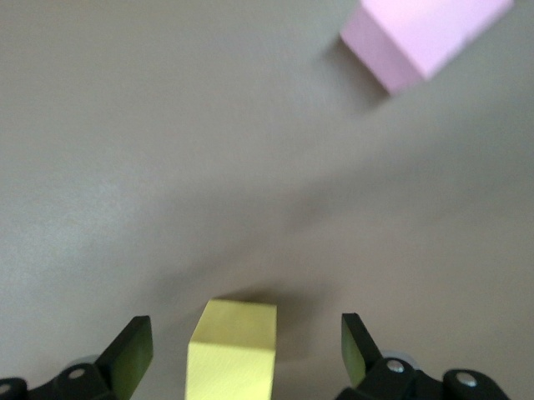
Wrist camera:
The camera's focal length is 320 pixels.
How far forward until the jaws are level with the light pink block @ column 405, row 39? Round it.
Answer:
Approx. 0.03 meters
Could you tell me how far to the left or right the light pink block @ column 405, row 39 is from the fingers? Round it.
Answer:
Right by 0.09 meters
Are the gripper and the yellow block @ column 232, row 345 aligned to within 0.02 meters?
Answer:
No
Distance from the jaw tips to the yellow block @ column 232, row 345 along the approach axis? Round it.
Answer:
Approx. 0.05 meters
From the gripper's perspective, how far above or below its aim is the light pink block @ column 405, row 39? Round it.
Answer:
Up by 0.15 meters
